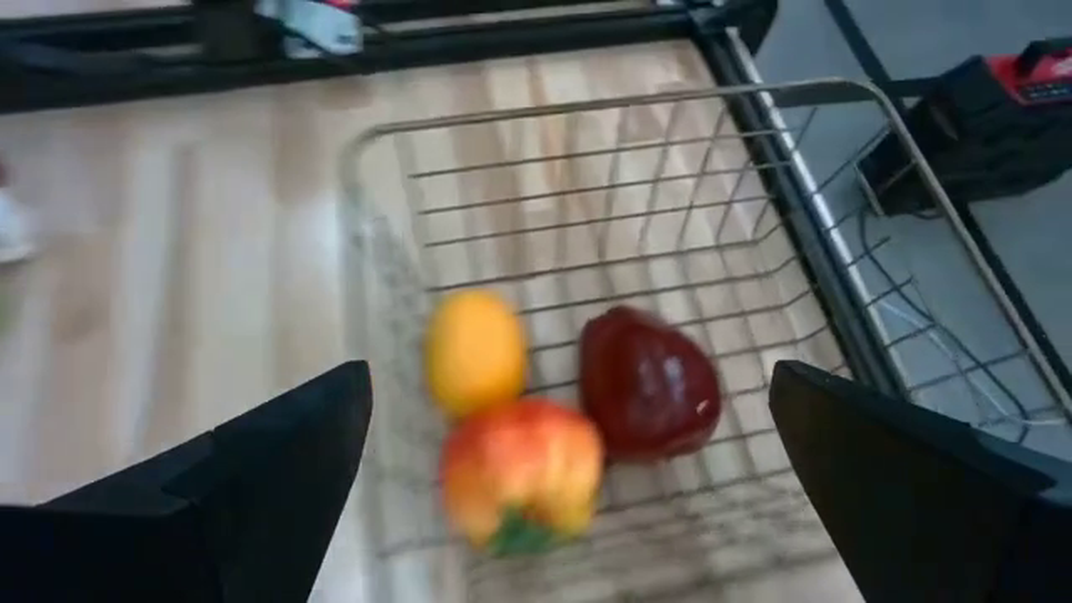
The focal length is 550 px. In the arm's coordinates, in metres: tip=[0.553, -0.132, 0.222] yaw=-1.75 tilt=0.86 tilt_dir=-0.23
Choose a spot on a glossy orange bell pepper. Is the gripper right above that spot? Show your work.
Glossy orange bell pepper: at (523, 453)
Where the gripper would land: (542, 501)
Gap right in the picture ≈ -0.010 m
Gap up in the picture ≈ 0.020 m
Picture right, in the arm's axes = (cos(yaw), sin(yaw)) = (cos(-1.75), sin(-1.75)) = (-0.178, -0.984)
Picture up, in the arm's axes = (-sin(yaw), cos(yaw)) = (0.984, -0.178)
Move = gap right × picture right + gap up × picture up = -0.010 × (-0.178, -0.984) + 0.020 × (0.984, -0.178) = (0.021, 0.006) m
Goal = tip + move = (0.553, -0.132) + (0.021, 0.006) = (0.574, -0.126) m
Distance to move = √(0.021² + 0.006²) = 0.022 m
Lined up (within 0.02 m)? 0.022 ≥ 0.02, so no
